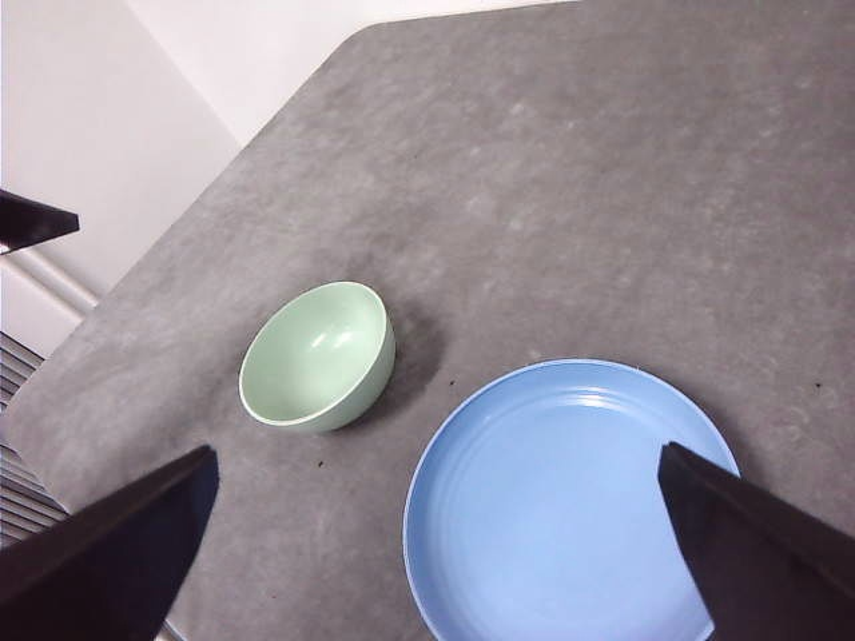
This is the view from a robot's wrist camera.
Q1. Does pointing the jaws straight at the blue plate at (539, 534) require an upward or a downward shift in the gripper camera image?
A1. down

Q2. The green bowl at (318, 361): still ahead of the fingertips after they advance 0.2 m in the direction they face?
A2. Yes.

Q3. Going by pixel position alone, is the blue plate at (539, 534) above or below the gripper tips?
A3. Below.

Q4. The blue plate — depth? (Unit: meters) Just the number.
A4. 0.369

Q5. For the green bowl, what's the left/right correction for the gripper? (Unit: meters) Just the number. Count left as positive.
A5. 0.109

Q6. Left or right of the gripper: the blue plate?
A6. right

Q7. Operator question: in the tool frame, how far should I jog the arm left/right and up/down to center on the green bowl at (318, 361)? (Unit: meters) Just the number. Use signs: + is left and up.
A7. 0.109, -0.163

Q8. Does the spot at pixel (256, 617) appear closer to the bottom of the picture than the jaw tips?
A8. Yes.

